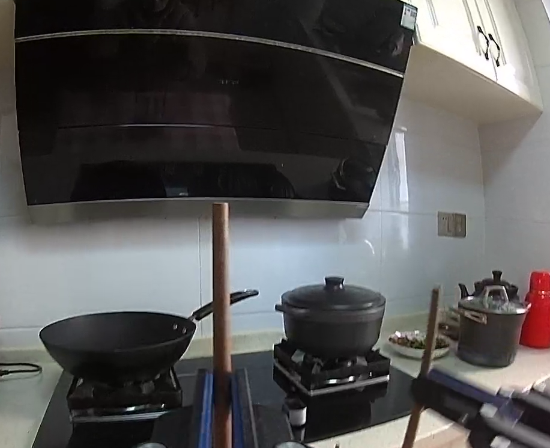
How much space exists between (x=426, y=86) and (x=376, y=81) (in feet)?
1.30

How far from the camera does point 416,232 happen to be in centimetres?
128.4

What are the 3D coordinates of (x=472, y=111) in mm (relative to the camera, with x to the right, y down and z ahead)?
(800, -478, 1299)

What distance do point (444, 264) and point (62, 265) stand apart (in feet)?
4.30

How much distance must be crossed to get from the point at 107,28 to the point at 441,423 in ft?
3.19

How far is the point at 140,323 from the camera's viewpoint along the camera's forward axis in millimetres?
764

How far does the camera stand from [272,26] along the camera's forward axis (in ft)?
2.37

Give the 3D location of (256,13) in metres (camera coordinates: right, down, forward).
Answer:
(-0.022, -0.449, 0.697)

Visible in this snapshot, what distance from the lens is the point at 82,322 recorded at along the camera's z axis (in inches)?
27.63

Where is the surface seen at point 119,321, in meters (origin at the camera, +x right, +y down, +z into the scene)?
(-0.345, 0.211, 0.755)

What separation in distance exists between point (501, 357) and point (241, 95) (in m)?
0.90

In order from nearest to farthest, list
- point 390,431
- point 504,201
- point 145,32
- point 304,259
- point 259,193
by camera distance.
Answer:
point 390,431, point 145,32, point 259,193, point 304,259, point 504,201

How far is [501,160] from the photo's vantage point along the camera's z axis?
1.35m

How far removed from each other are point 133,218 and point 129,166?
7.44 inches

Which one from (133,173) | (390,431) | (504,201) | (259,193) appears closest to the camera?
(390,431)

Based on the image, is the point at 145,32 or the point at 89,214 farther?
the point at 89,214

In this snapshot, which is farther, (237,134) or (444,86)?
(444,86)

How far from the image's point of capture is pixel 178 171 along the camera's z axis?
0.82m

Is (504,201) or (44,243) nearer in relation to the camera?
(44,243)

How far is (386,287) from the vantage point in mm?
1232

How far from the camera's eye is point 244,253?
1032 mm

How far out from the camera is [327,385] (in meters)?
0.70

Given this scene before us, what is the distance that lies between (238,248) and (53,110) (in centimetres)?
60.2
